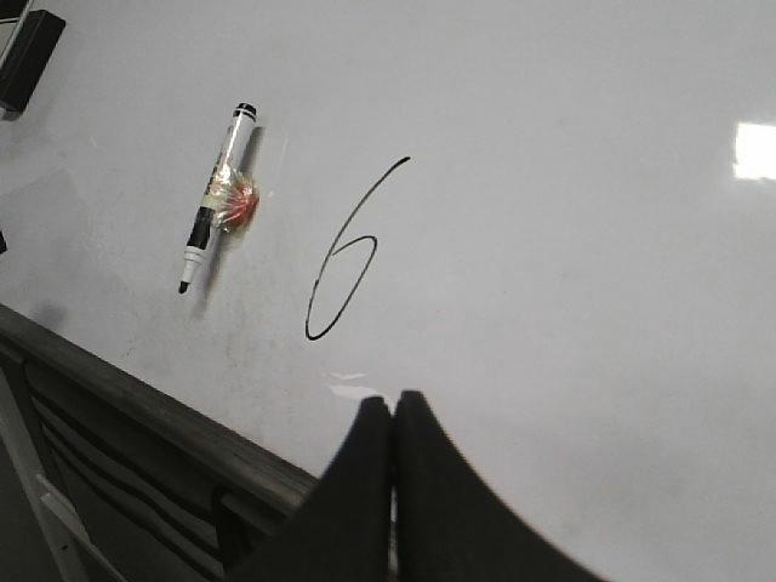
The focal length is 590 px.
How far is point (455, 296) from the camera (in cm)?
29.6
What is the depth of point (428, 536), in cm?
6.9
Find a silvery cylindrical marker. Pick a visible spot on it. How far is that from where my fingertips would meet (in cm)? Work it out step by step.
Where the fingertips would meet: pixel (396, 439), depth ≈ 11.7 cm
Silvery cylindrical marker: pixel (244, 118), depth ≈ 41.3 cm
Forward = object depth - fingertip depth = 41.3 - 11.7 = 29.6 cm
Right of the fingertips ≈ -10.4 cm
Down from the fingertips ≈ -14.3 cm
Distance = √(forward² + right² + down²) = √(29.6² + (-10.4)² + (-14.3)²) = 34.5 cm
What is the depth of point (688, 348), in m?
0.231
